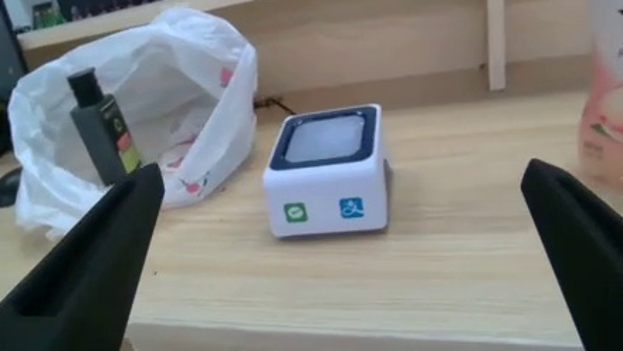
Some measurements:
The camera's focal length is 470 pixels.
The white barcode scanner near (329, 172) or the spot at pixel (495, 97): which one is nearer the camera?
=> white barcode scanner near (329, 172)
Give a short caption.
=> Gripper facing a cluttered wooden tabletop
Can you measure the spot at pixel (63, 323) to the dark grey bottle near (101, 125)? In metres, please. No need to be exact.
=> 0.52
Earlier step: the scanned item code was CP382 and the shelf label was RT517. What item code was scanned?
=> The scanned item code was CP382.
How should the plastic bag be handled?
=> Grip it gently by a fold so the thin plastic doesn't tear.
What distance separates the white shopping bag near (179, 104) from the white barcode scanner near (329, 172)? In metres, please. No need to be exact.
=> 0.43
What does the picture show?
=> Two black gripper fingers face a wooden tabletop holding a white box-shaped device, a dark bottle with a white plastic bag, and part of a pink bottle.
